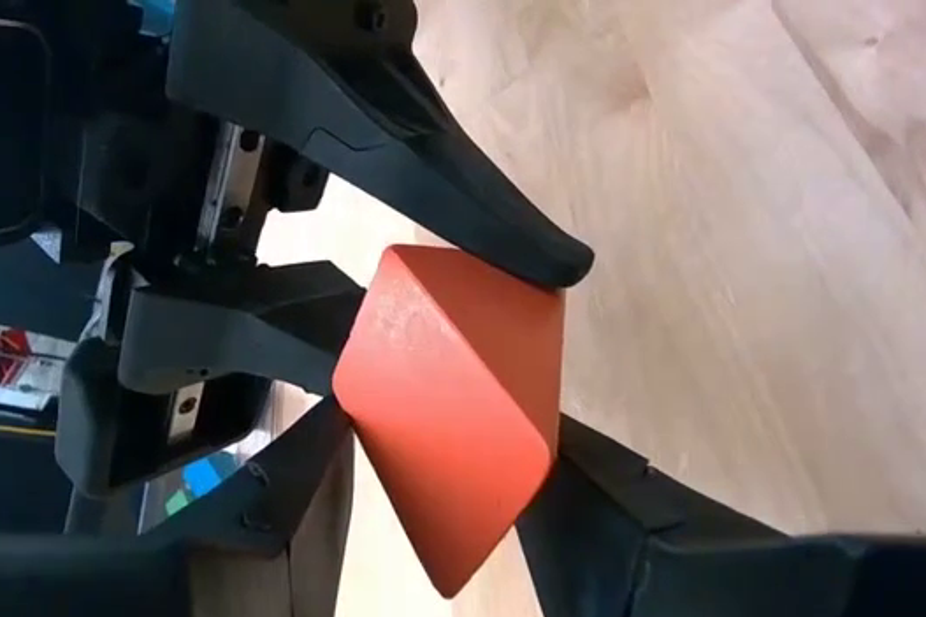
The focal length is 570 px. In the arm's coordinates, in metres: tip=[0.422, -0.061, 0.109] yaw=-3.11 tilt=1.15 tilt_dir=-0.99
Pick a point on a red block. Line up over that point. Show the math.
Red block: pixel (450, 366)
Where the gripper would land: (700, 513)
Gap right in the image ≈ 0.025 m (measured parallel to the ground, though from here the point appears left of the landing spot)
Gap up in the image ≈ -0.005 m (measured parallel to the ground, though from here the point appears above the landing spot)
Image right, in the arm's axes = (cos(yaw), sin(yaw)) = (cos(-3.11), sin(-3.11)) = (-1.000, -0.032)
Image up, in the arm's axes = (-sin(yaw), cos(yaw)) = (0.032, -1.000)
Move = gap right × image right + gap up × image up = 0.025 × (-1.000, -0.032) + (-0.005) × (0.032, -1.000) = (-0.025, 0.004) m
New position = tip + move = (0.422, -0.061) + (-0.025, 0.004) = (0.397, -0.057) m
Length of the move = √((-0.025)² + 0.004²) = 0.025 m
Lined up already (within 0.02 m)? 0.025 ≥ 0.02, so no
